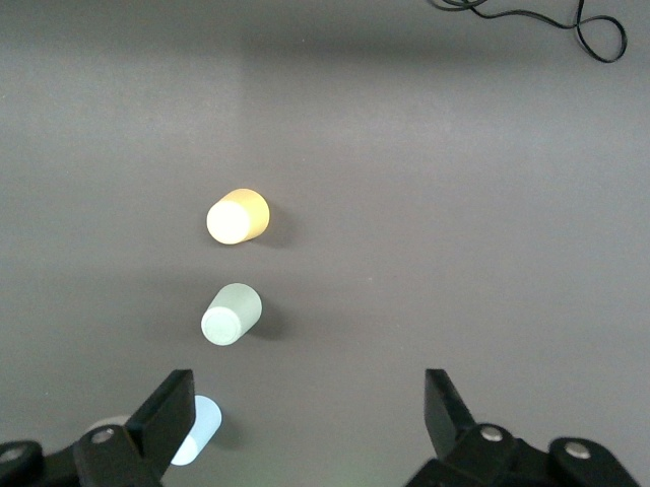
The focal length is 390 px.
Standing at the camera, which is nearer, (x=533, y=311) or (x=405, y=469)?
(x=533, y=311)

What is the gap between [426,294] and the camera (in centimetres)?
59.8

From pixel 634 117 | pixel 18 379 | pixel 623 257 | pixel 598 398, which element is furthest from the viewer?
pixel 18 379

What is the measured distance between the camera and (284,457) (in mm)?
663

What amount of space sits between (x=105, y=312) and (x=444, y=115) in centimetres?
60.6

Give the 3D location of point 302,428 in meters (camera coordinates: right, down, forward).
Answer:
(-0.043, 0.306, 0.651)

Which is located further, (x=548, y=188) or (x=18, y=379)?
(x=18, y=379)

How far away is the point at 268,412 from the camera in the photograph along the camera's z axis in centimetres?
64.9

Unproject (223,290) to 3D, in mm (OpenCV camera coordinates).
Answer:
(-159, 70, 602)

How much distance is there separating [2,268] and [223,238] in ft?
1.338

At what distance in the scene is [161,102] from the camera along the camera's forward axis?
56.6cm

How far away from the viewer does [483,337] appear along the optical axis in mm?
606

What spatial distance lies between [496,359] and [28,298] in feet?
2.478

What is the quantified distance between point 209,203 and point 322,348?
0.285 metres

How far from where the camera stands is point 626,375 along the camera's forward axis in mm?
606

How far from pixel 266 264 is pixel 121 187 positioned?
249mm

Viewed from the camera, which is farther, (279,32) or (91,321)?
(91,321)

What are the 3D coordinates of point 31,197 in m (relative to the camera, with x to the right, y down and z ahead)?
(-0.458, -0.074, 0.602)

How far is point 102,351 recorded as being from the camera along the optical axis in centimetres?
64.4

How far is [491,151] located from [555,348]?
32.0cm

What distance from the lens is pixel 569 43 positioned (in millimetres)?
525

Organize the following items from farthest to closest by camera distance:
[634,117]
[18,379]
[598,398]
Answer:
[18,379] > [598,398] > [634,117]

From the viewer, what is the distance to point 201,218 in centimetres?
59.5
